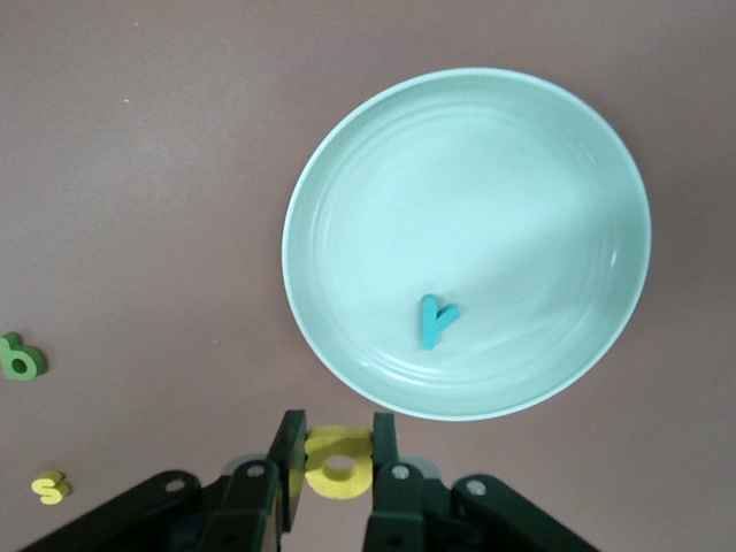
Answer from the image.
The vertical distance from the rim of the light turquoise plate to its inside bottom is 22 millimetres.
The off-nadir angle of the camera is 19 deg.
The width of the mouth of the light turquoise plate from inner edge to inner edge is 190 millimetres.
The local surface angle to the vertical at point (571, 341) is 52 deg.
